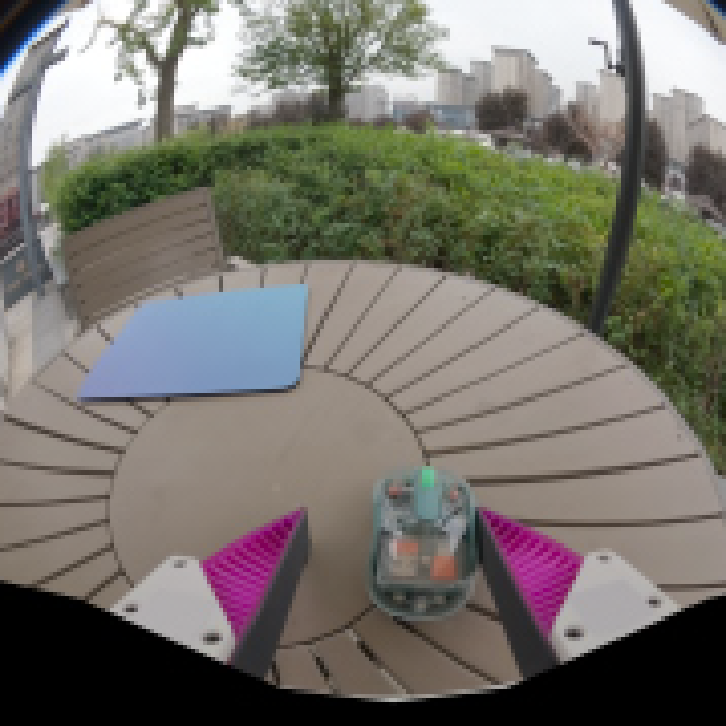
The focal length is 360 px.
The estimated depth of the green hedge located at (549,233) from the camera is 50 in.
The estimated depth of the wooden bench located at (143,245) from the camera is 31 in.
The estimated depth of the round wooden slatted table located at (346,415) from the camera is 11 in.
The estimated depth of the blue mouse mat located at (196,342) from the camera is 14 in.
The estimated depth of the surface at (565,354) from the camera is 14 in.
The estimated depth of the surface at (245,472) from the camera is 9 in.
